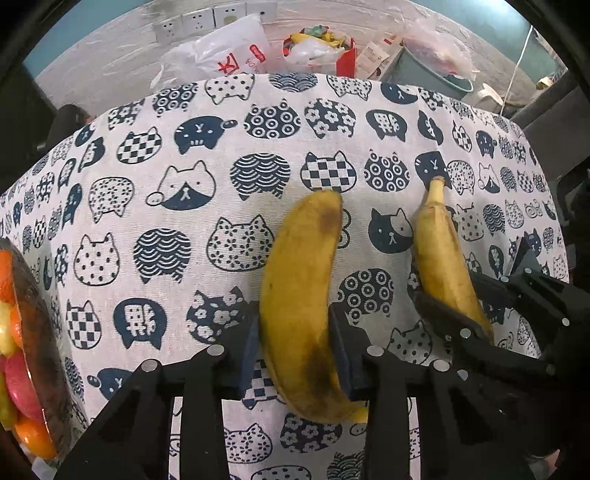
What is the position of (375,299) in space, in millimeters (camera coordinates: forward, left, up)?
(142, -55, -34)

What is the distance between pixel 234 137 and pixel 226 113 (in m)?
0.026

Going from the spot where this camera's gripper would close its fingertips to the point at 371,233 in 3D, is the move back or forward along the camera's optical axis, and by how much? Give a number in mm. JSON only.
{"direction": "forward", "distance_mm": 20}

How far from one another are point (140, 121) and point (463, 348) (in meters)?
0.272

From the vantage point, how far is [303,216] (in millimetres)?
114

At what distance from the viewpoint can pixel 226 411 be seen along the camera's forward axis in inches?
4.35

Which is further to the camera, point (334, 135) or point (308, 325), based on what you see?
point (334, 135)

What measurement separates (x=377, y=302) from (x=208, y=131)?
0.171 meters

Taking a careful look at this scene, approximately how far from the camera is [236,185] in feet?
0.471

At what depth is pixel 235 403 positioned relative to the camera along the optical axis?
0.113 metres

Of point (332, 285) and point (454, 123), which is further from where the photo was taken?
point (454, 123)

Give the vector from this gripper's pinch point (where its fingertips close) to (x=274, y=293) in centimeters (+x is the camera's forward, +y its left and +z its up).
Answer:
(-2.7, 0.9, 1.4)

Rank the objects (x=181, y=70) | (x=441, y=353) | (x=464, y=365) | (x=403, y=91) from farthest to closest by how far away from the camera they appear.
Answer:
(x=181, y=70)
(x=403, y=91)
(x=441, y=353)
(x=464, y=365)

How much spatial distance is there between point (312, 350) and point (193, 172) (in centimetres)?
13.3

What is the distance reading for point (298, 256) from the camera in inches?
4.20

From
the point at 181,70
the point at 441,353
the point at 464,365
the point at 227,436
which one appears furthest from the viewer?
the point at 181,70

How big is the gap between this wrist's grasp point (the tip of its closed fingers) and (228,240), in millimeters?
57

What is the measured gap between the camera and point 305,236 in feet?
0.361

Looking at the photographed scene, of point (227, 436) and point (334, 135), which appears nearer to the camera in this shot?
point (227, 436)

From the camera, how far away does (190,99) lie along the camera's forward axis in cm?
14.1

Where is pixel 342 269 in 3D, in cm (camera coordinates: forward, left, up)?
(14.3, -3.1, -1.3)

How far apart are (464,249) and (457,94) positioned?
0.553m

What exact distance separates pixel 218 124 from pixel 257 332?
145mm

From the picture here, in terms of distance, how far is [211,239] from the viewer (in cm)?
13.4

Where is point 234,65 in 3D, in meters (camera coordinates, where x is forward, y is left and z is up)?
(0.395, 0.141, 0.439)

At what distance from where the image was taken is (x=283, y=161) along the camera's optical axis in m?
0.149

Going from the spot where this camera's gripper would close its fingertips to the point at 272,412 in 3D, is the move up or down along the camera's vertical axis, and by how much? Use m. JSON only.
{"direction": "down", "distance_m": 0.068}
